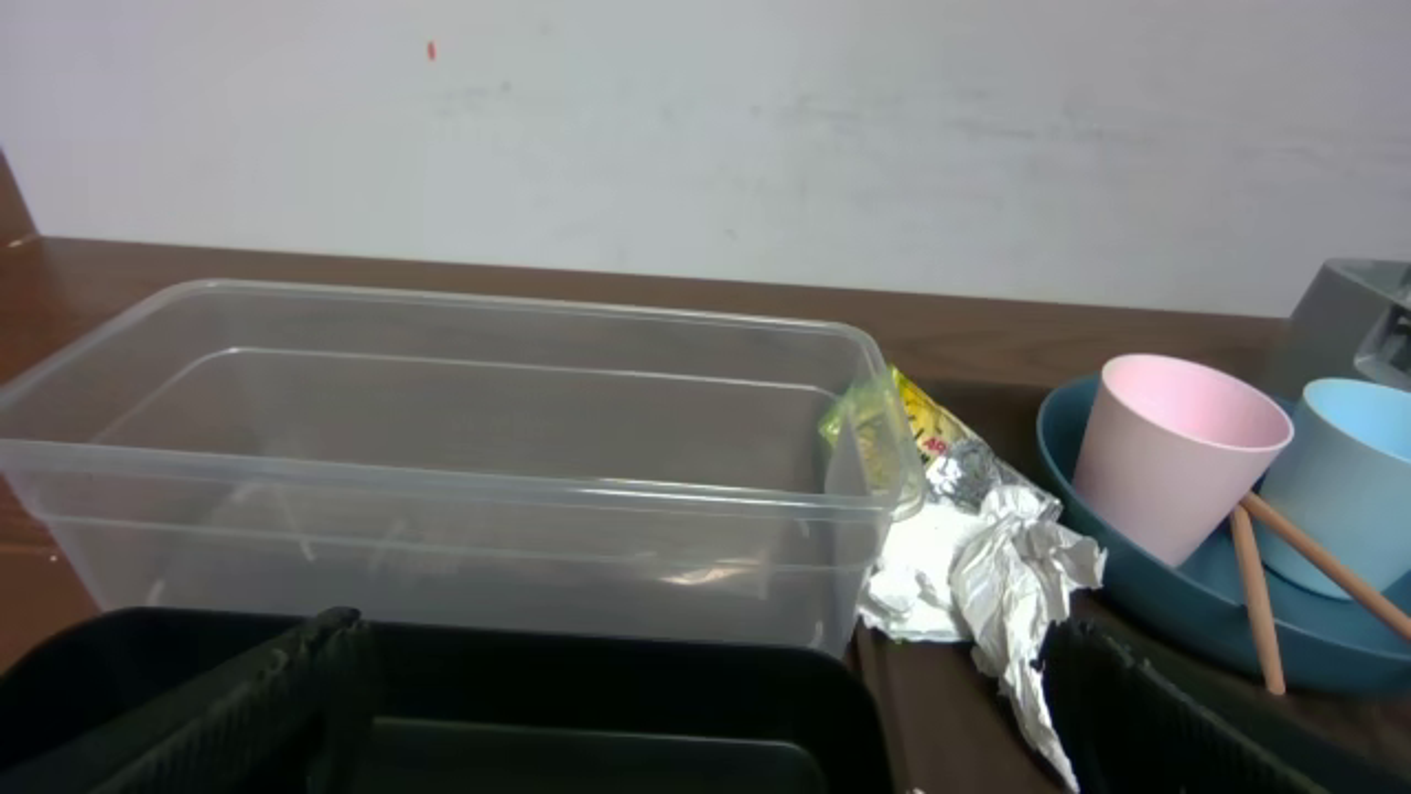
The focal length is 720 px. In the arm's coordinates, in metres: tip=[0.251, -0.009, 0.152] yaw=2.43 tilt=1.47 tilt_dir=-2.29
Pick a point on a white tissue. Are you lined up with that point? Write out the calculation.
White tissue: at (977, 576)
Going straight down, the gripper lands: below the image
Gap right in the image ≈ 0.114 m
Gap up in the image ≈ 0.138 m
Image right, in the arm's axes = (cos(yaw), sin(yaw)) = (cos(2.43), sin(2.43)) = (-0.757, 0.653)
Image up, in the arm's axes = (-sin(yaw), cos(yaw)) = (-0.653, -0.757)
Move = gap right × image right + gap up × image up = 0.114 × (-0.757, 0.653) + 0.138 × (-0.653, -0.757) = (-0.176, -0.030) m
New position = tip + move = (0.251, -0.009) + (-0.176, -0.030) = (0.075, -0.039) m
Length of the move = √((-0.176)² + (-0.030)²) = 0.179 m
Lined up (within 0.02 m)? 0.179 ≥ 0.02, so no
